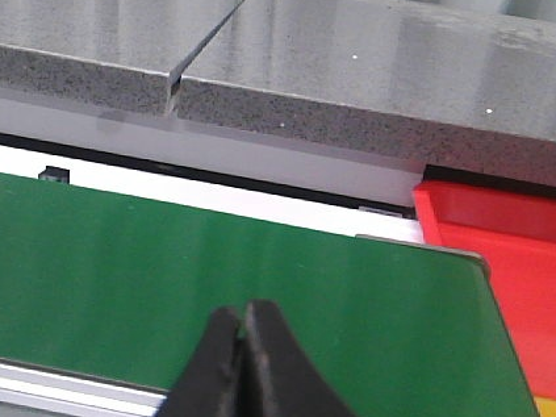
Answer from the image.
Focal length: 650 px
Question: By what amount is point column 254, row 76 deeper than point column 129, row 288 in cm? Leave out the unit.
Answer: 24.3

Question: Estimate the real-world distance between point column 254, row 76 and point column 241, row 291. Report lengths in cm. Leave out the unit.
Answer: 27.7

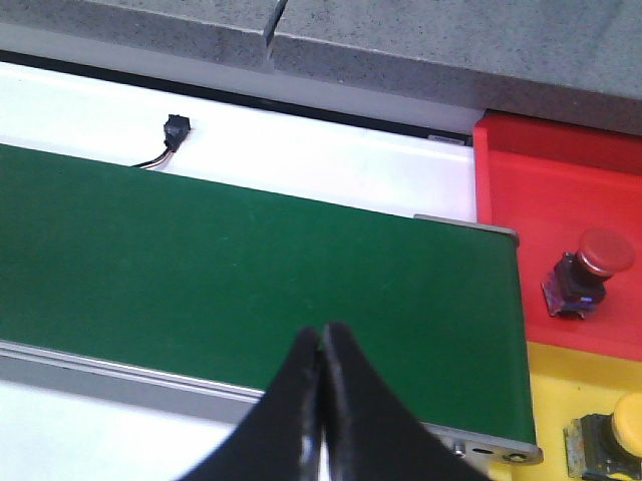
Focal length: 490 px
Question: By what amount is point column 627, row 330 deeper than point column 424, row 437 in cm? Leave out the unit.
Answer: 33.4

Question: Estimate the real-world distance between point column 627, row 330 and point column 356, row 32. Report lengths in cm. Leave out the unit.
Answer: 35.0

